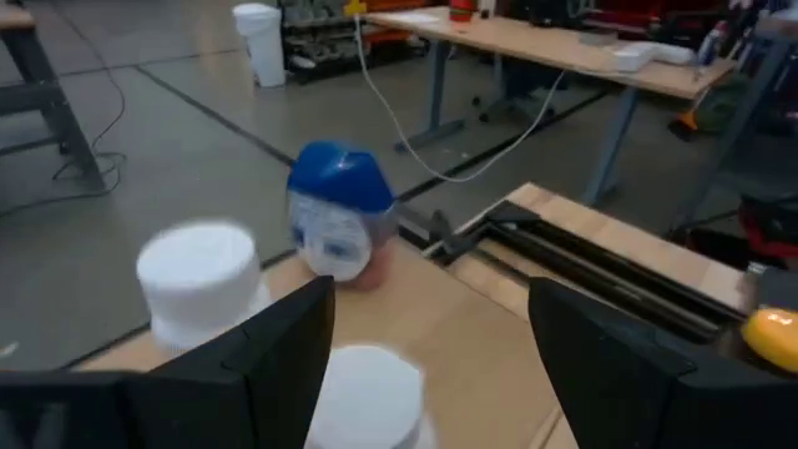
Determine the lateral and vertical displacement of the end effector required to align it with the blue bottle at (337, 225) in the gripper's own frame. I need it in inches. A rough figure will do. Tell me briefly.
Shift 2 inches left and 1 inch down.
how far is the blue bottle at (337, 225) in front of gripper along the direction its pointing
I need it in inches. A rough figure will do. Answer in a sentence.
Measured along the approach axis, the fingertips are short of the blue bottle at (337, 225) by 5 inches.
